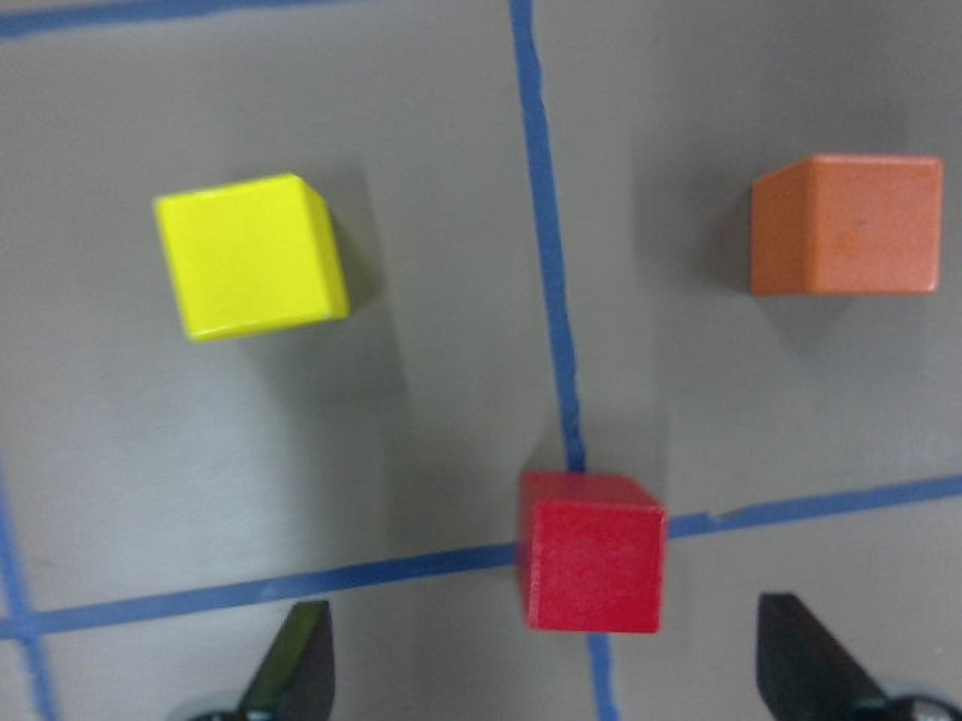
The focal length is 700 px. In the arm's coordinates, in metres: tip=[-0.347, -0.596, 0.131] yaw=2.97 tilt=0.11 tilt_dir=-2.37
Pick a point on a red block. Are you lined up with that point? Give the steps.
Red block: pixel (592, 529)
Where the gripper would land: (496, 490)
Offset right in the picture: about 0.031 m
Offset up in the picture: about -0.006 m
Picture right, in the arm's axes = (cos(yaw), sin(yaw)) = (cos(2.97), sin(2.97)) = (-0.985, 0.171)
Picture up, in the arm's axes = (-sin(yaw), cos(yaw)) = (-0.171, -0.985)
Move = offset right * picture right + offset up * picture up = 0.031 * (-0.985, 0.171) + (-0.006) * (-0.171, -0.985) = (-0.030, 0.011) m
Target = tip + move = (-0.347, -0.596) + (-0.030, 0.011) = (-0.377, -0.585) m
Distance to move = sqrt((-0.030)^2 + 0.011^2) = 0.032 m
Lined up (within 0.02 m)? 0.032 >= 0.02, so no
